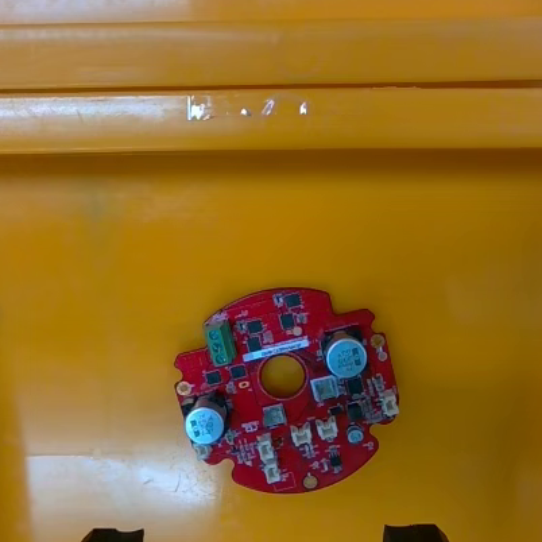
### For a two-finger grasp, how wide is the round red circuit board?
8.8 centimetres

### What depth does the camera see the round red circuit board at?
22.9 centimetres

